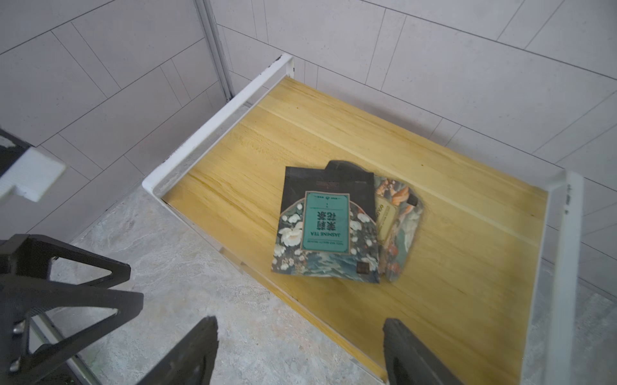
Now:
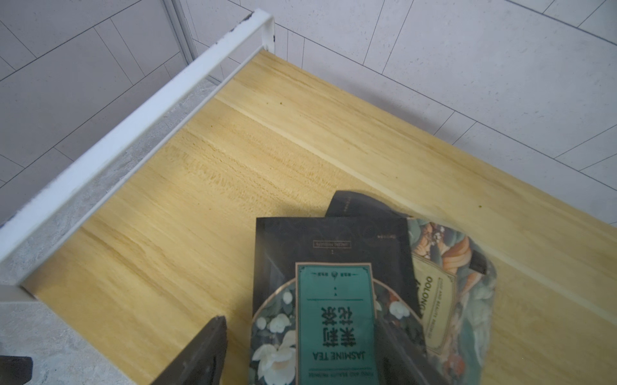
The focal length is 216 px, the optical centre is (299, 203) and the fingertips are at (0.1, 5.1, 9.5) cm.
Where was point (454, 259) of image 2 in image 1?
[398, 198]
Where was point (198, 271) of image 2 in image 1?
[250, 194]
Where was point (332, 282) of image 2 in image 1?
[325, 201]
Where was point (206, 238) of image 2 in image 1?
[254, 179]
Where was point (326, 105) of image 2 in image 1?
[326, 108]
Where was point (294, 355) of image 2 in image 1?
[301, 233]
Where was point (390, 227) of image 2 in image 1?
[363, 177]
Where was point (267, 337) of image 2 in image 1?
[287, 224]
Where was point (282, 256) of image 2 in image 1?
[298, 187]
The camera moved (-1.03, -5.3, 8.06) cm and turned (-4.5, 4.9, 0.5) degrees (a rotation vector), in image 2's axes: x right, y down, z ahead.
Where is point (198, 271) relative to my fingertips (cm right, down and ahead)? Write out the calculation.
Same point in image 1: (250, 194)
Lens distortion: small
Corrected for the turn = (250, 194) rotated by (4.5, -4.9, -0.5) degrees = (230, 177)
Shift in y = 177 - 271 = -94 px
Pixels from centre = 177 - 203 = -26 px
Depth = (focal length * move down - pixels from centre * move ahead) / shift = (216 * (-5.3) - (-26) * 8.06) / (-94) = (-1144.8 - (-209.56)) / (-94) = -935.24 / (-94) = 9.9 cm
Right of the camera ~ -4.6 cm
Down from the camera ~ 2.9 cm
From the fingertips = (right, down, depth) - fingertips = (-4.6, 2.9, 9.9) - (0.1, 5.1, 9.5) = (-4.7, -2.2, 0.4) cm
Between the fingers? maybe
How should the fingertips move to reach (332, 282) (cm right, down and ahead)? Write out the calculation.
Same point in image 1: (325, 201)
Lens distortion: small
Corrected for the turn = (325, 201) rotated by (4.5, -4.9, -0.5) degrees = (306, 184)
Shift in y = 184 - 282 = -98 px
Pixels from centre = 184 - 203 = -19 px
Depth = (focal length * move down - pixels from centre * move ahead) / shift = (216 * (-5.3) - (-19) * 8.06) / (-98) = (-1144.8 - (-153.14)) / (-98) = -991.66 / (-98) = 10.1 cm
Right of the camera ~ 1.6 cm
Down from the camera ~ 3.4 cm
From the fingertips = (right, down, depth) - fingertips = (1.6, 3.4, 10.1) - (0.1, 5.1, 9.5) = (1.5, -1.7, 0.6) cm
Between the fingers? maybe
